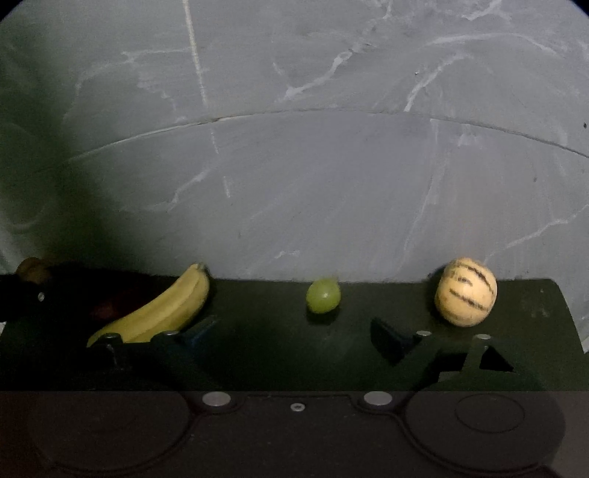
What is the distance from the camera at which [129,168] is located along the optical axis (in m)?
0.17

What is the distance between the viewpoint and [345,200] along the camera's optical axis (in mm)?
180

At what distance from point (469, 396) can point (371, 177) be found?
14.2 centimetres

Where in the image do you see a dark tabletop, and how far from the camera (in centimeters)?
(264, 349), 19.9 centimeters

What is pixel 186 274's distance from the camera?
8.50 inches

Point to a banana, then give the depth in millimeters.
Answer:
(162,313), 187 millimeters

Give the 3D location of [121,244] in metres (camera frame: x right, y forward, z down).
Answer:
(-0.172, 0.228, -0.011)

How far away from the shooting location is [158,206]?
0.632 ft

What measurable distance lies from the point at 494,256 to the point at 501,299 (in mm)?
42

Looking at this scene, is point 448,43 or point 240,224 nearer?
point 448,43

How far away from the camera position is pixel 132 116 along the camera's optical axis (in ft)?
0.45

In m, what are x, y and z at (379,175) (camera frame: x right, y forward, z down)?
(0.050, 0.163, -0.050)

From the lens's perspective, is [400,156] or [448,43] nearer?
[448,43]

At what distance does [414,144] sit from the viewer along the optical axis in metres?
0.14

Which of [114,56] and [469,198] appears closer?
[114,56]

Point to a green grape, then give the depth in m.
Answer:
[323,295], 0.207 m

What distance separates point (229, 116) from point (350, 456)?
6.35 inches

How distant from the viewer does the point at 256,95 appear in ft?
0.43

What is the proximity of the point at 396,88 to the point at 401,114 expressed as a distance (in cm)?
1.6

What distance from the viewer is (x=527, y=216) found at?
0.17 meters
